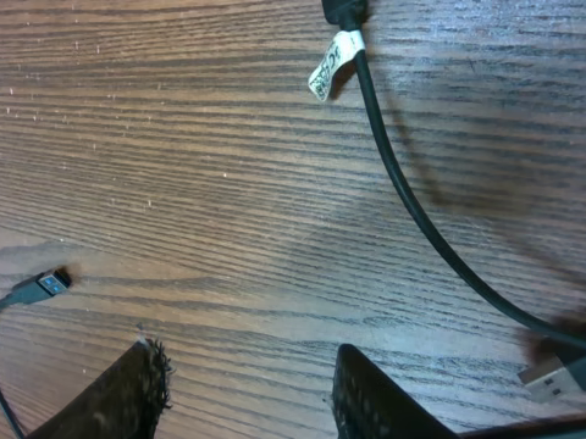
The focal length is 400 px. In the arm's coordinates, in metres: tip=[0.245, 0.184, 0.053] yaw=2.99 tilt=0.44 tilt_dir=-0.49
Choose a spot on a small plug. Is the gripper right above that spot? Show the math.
Small plug: at (576, 370)
Going straight down, the gripper lands at: (323, 266)
Error right in the image ≈ 0.079 m
Error up in the image ≈ -0.013 m
Image right, in the arm's axes = (cos(yaw), sin(yaw)) = (cos(2.99), sin(2.99)) = (-0.989, 0.151)
Image up, in the arm's axes = (-sin(yaw), cos(yaw)) = (-0.151, -0.989)
Move = error right · image right + error up · image up = 0.079 · (-0.989, 0.151) + (-0.013) · (-0.151, -0.989) = (-0.076, 0.025) m
Goal = tip + move = (0.245, 0.184) + (-0.076, 0.025) = (0.169, 0.209) m
Distance to move = √((-0.076)² + 0.025²) = 0.080 m
Lined up (within 0.02 m)? 0.080 ≥ 0.02, so no
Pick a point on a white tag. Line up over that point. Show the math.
White tag: at (346, 46)
Going straight down, the gripper lands at: (323, 266)
Error right in the image ≈ 0.006 m
Error up in the image ≈ 0.076 m
Image right, in the arm's axes = (cos(yaw), sin(yaw)) = (cos(2.99), sin(2.99)) = (-0.989, 0.151)
Image up, in the arm's axes = (-sin(yaw), cos(yaw)) = (-0.151, -0.989)
Move = error right · image right + error up · image up = 0.006 · (-0.989, 0.151) + 0.076 · (-0.151, -0.989) = (-0.017, -0.074) m
Goal = tip + move = (0.245, 0.184) + (-0.017, -0.074) = (0.228, 0.110) m
Distance to move = √((-0.017)² + (-0.074)²) = 0.076 m
Already lined up (within 0.02 m)? 0.076 ≥ 0.02, so no
